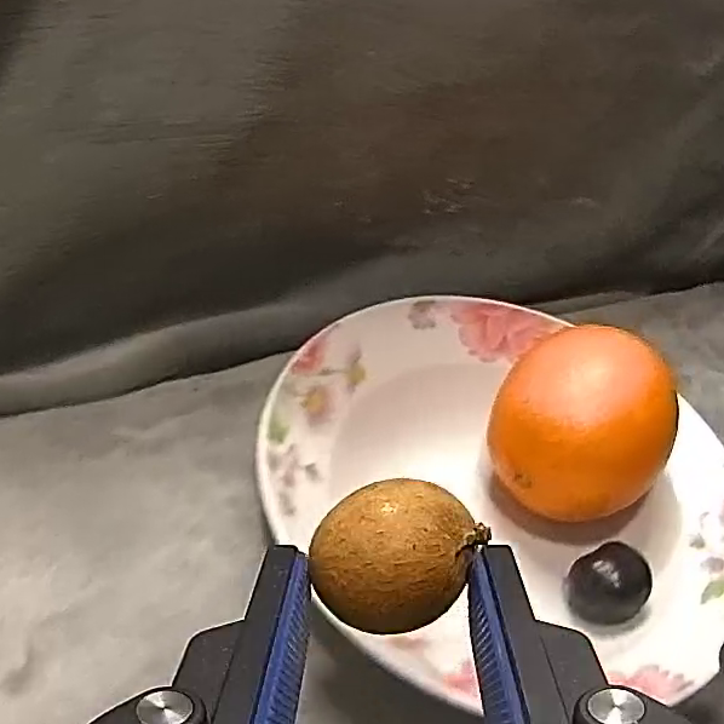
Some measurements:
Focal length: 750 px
(1) which is tinier in reality, the small orange at x=582, y=420 or the brown round fruit at x=394, y=546?
(a) the small orange
(b) the brown round fruit
Solution: b
(2) If someone slid the brown round fruit at x=394, y=546 over to the small orange at x=582, y=420, would it travel up or down in the frame?
(a) down
(b) up
Solution: b
(3) If you use the small orange at x=582, y=420 as a reference, is the brown round fruit at x=394, y=546 on the left or the right in the photo?
(a) right
(b) left
Solution: b
(4) The brown round fruit at x=394, y=546 is the target. Does the small orange at x=582, y=420 need to go farther from the camera or closer to it to reach it? Pick one.
(a) farther
(b) closer
Solution: b
